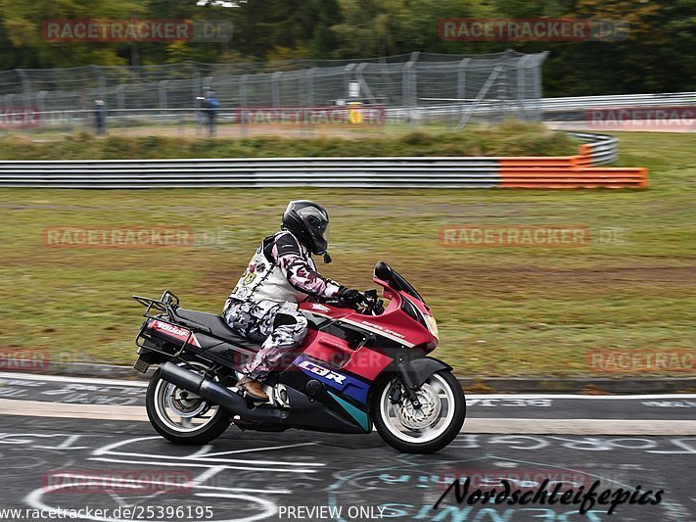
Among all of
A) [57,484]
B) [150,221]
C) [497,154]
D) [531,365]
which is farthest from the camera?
[497,154]

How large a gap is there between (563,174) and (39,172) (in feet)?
50.5

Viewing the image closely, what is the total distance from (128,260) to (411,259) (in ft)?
17.1

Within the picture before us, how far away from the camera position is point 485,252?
658 inches

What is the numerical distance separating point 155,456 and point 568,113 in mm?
36000

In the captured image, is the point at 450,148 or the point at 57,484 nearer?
the point at 57,484

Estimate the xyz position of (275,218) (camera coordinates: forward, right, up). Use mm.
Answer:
(20379, -1675, 973)

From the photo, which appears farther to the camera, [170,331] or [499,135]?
[499,135]

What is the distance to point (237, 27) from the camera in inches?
2897

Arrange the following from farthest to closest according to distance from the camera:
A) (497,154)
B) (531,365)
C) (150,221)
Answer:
(497,154), (150,221), (531,365)

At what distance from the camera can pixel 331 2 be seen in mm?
66613

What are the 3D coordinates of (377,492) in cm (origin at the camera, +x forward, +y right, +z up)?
(598, 20, -156)

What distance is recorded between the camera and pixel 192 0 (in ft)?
243

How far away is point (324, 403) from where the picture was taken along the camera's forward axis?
672 centimetres

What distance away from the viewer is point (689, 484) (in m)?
6.16

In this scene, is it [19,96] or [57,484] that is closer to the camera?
[57,484]

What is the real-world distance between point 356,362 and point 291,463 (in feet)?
2.94

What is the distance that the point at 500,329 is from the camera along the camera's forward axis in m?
11.2

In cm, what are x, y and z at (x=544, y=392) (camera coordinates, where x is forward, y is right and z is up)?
(872, 194, -129)

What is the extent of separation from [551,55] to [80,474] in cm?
5637

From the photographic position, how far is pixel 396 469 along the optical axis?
21.0 feet

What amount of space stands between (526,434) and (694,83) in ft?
172

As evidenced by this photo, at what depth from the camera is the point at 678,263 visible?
51.1 feet
